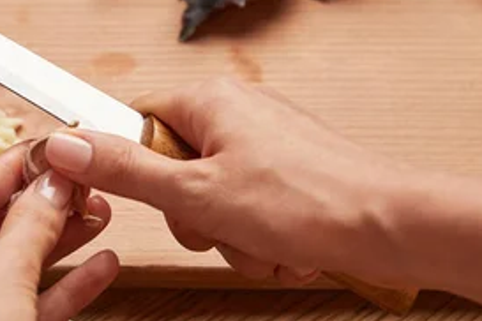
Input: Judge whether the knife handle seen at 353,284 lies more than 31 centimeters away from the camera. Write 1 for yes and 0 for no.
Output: 1
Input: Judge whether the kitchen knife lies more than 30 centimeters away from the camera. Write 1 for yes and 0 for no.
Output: 1
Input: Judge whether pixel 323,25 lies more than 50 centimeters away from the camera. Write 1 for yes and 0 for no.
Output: 1
